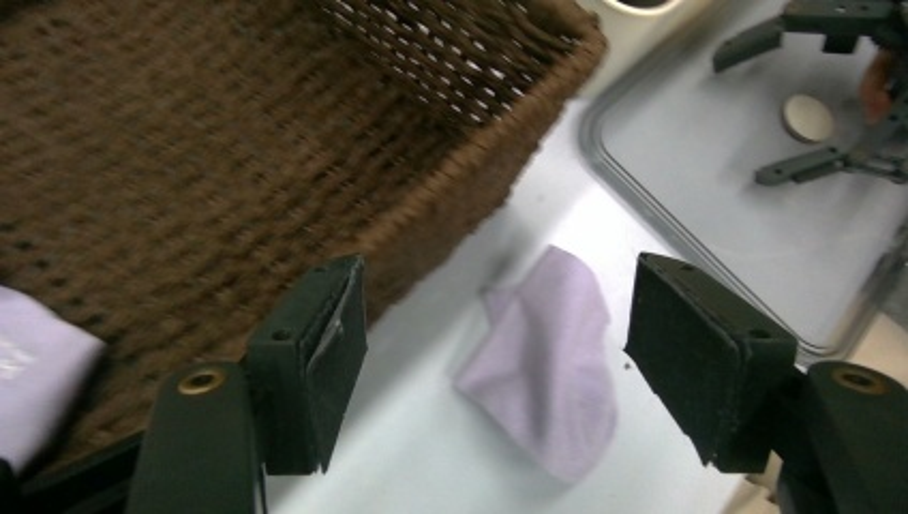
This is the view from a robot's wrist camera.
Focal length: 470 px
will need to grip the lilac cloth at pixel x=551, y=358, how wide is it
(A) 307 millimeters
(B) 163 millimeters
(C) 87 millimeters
C
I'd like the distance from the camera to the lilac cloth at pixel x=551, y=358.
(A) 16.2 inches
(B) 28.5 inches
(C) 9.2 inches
C
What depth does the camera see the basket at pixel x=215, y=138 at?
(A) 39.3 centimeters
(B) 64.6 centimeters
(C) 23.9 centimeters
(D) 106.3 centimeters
C
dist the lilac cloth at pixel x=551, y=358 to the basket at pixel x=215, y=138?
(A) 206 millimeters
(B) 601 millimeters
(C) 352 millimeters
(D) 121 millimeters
A
